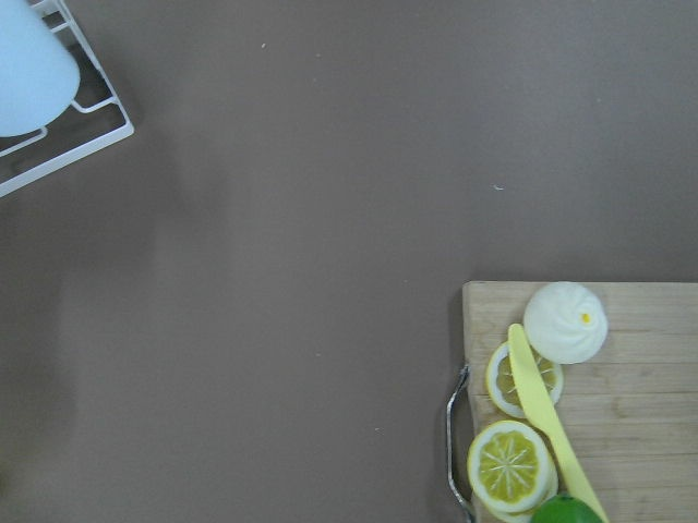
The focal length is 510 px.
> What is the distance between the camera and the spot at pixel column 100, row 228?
~38.5 cm
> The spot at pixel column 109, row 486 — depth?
~34.7 cm
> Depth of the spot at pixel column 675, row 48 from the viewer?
~47.3 cm
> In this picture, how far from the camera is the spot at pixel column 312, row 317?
~38.6 cm
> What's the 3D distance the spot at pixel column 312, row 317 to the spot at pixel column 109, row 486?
~18.1 cm
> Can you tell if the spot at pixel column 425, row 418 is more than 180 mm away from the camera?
yep
